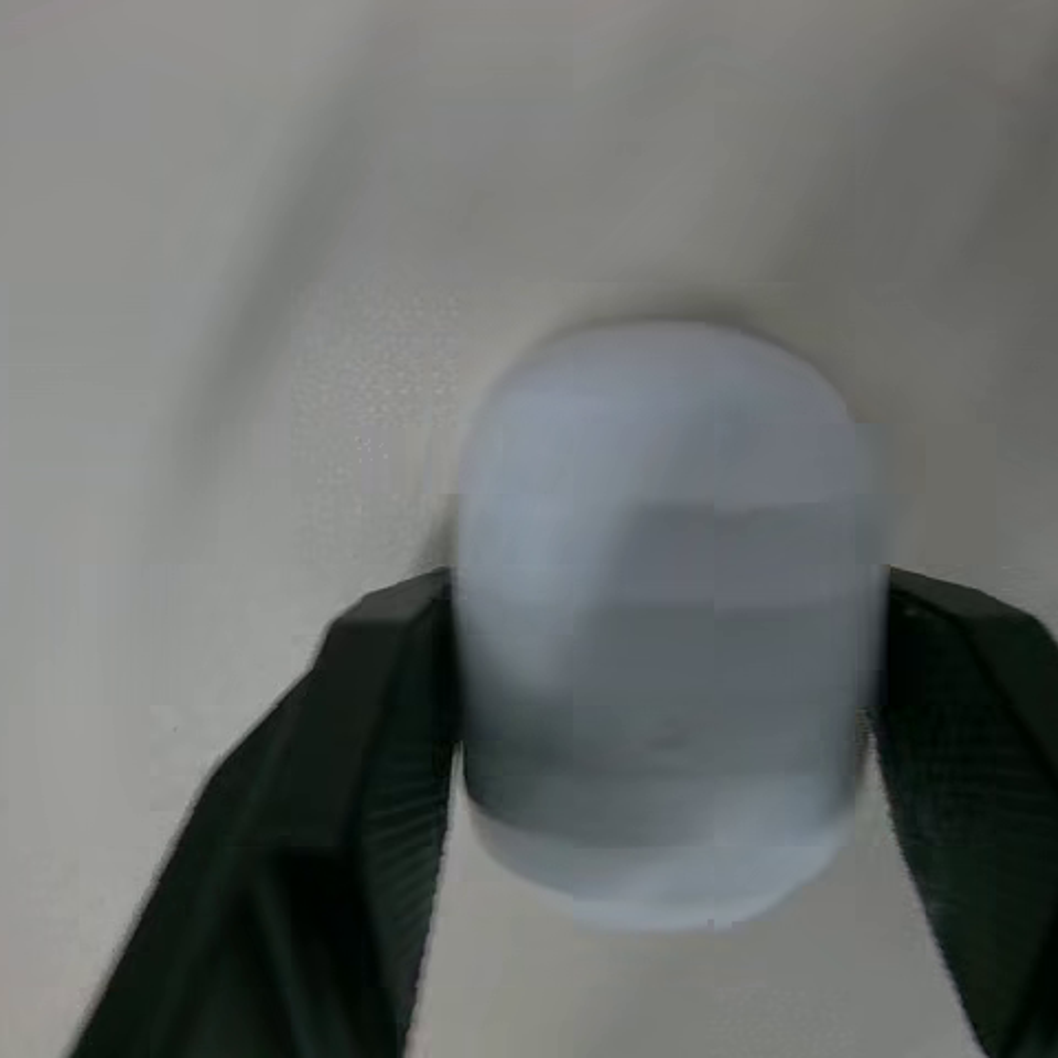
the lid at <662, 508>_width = 4 cm
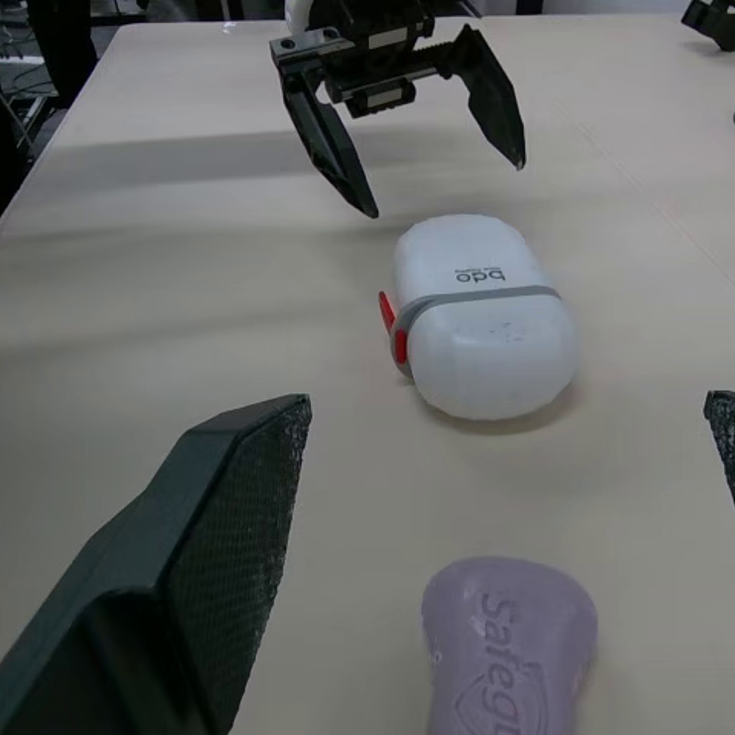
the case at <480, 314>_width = 7 cm
